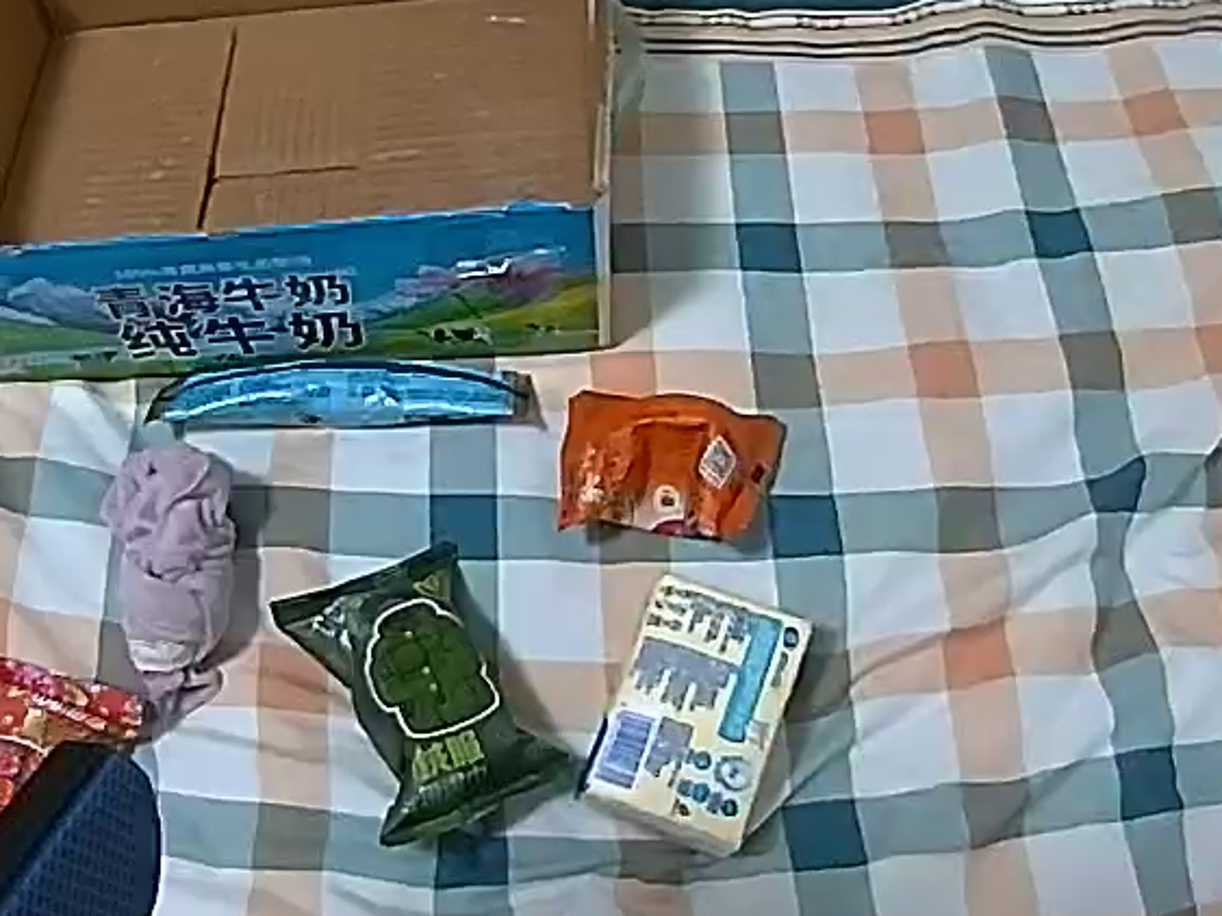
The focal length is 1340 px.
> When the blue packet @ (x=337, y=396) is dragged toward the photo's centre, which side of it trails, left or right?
left
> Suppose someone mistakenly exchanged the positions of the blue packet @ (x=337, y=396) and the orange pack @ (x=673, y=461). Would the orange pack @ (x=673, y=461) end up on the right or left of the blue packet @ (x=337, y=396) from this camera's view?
left
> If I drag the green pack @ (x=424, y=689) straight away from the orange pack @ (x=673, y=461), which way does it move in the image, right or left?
left
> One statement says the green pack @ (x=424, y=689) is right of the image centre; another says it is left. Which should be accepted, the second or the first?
the second
